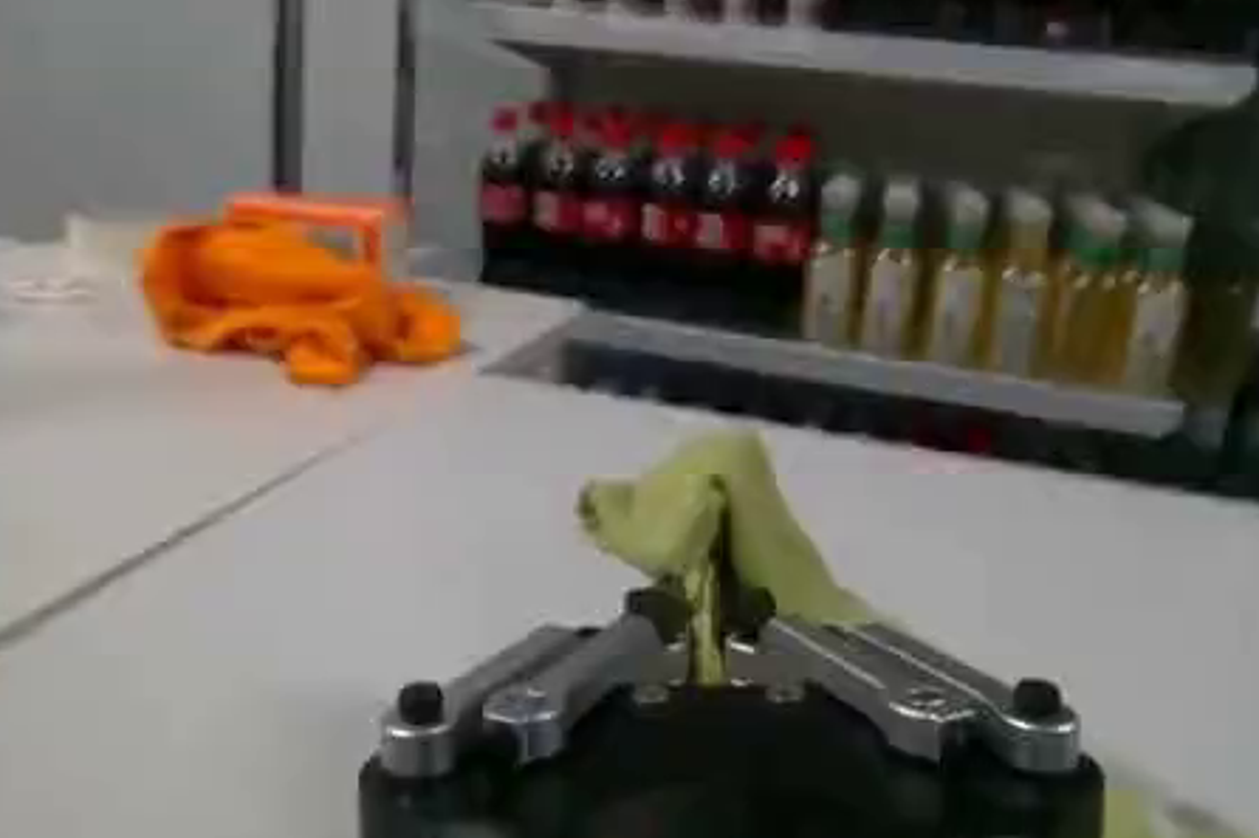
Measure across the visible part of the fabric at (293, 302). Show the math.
Real size ≈ 23.6 cm
Endpoints: (145, 258), (456, 351)
Size in pixels = sqrt((456 - 145)^2 + (351 - 258)^2) = 325 px
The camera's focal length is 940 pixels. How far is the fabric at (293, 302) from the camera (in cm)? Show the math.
Depth = focal length * real size / size in pixels = 940 * 23.6 / 325 = 68.3 cm
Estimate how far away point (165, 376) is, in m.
0.60
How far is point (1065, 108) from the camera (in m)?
1.29
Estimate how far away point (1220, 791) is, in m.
0.31
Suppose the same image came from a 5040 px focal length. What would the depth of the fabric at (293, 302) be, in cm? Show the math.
Depth = focal length * real size / size in pixels = 5040 * 23.6 / 325 = 366.0 cm
